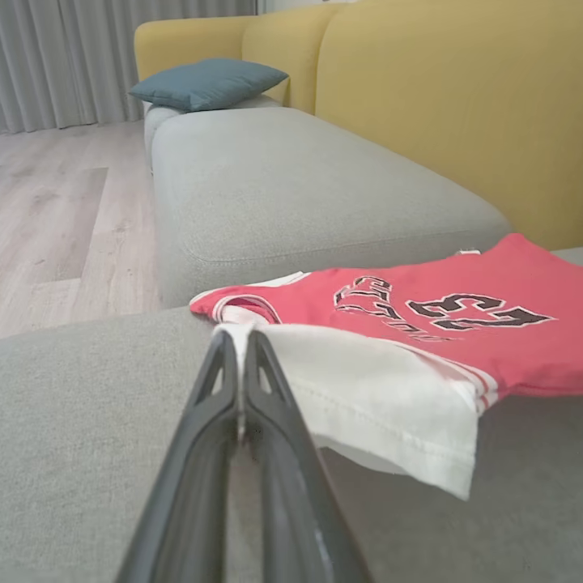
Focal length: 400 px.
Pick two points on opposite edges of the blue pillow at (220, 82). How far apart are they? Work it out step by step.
Actual size ~ 65.4 cm
Endpoints: (129, 92), (287, 76)
Apparent size = sqrt((287 - 129)**2 + (92 - 76)**2) = 159 px
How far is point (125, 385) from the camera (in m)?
0.307
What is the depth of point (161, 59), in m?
2.408
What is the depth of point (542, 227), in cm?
63.1
